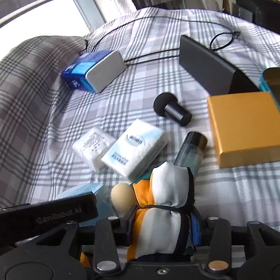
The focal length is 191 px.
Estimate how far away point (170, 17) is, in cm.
51.9
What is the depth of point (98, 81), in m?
0.362
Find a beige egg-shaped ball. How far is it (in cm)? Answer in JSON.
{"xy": [122, 197], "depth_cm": 19.8}
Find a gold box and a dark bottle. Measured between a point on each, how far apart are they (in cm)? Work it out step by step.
Gold box: pixel (248, 127), depth ~ 18.7 cm
Dark bottle: pixel (191, 150), depth ~ 20.8 cm
Gap in the image plane ~ 6.5 cm
Depth gap = 20.8 - 18.7 = 2.1 cm
Total distance = sqrt(gap in the image plane**2 + depth gap**2) = sqrt(6.5**2 + 2.1**2) = 6.8 cm
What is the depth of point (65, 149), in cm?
32.0
